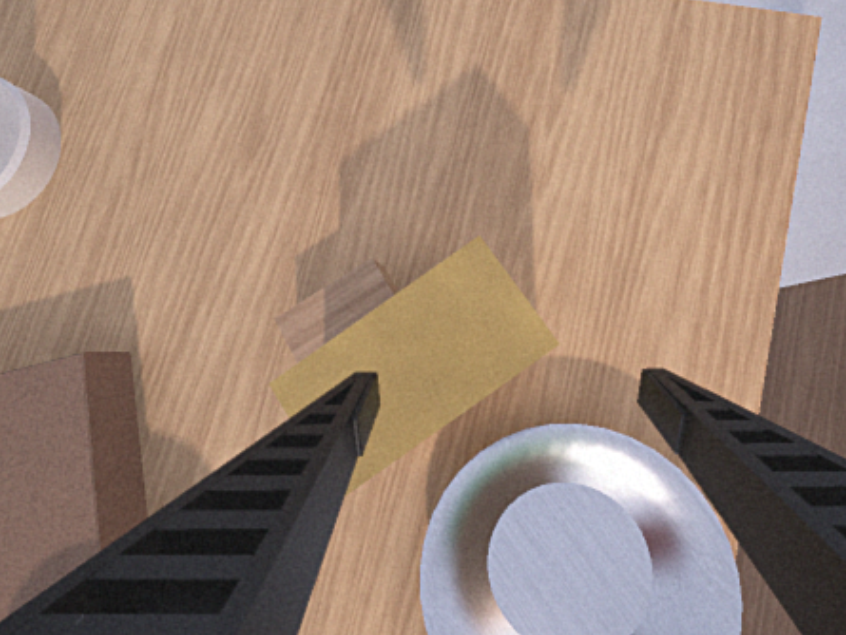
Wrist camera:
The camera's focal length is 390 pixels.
You point straight at the box at pixel (x=50, y=474) after moving 8.7 inches to the left and 3.4 inches down.
Along where the gripper points, the separation between its tips and the block at pixel (x=335, y=308) is 3.4 inches.
My fingers reach the plate at pixel (x=576, y=556) once I move 1.7 inches to the right, 4.8 inches down and 1.7 inches forward.
Relative to my fingers, the block at pixel (x=426, y=352) is on my left.
Pixel (x=259, y=386) is located 6.7 inches from the end effector's fingertips.
